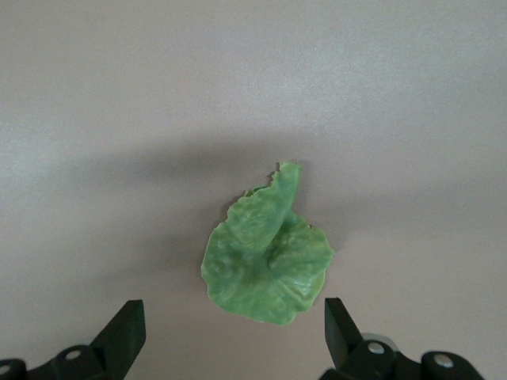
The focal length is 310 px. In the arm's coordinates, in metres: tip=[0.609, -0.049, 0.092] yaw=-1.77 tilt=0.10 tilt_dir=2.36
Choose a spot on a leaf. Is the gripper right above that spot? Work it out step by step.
Leaf: at (268, 256)
Going straight down, the gripper lands at: (246, 245)
Offset right in the picture ≈ 0.018 m
Offset up in the picture ≈ -0.015 m
Picture right, in the arm's axes = (cos(yaw), sin(yaw)) = (cos(-1.77), sin(-1.77)) = (-0.198, -0.980)
Picture up, in the arm's axes = (-sin(yaw), cos(yaw)) = (0.980, -0.198)
Move = offset right × picture right + offset up × picture up = 0.018 × (-0.198, -0.980) + (-0.015) × (0.980, -0.198) = (-0.018, -0.015) m
New position = tip + move = (0.609, -0.049) + (-0.018, -0.015) = (0.591, -0.064) m
Distance to move = √((-0.018)² + (-0.015)²) = 0.023 m
Lined up (within 0.02 m)? 0.023 ≥ 0.02, so no
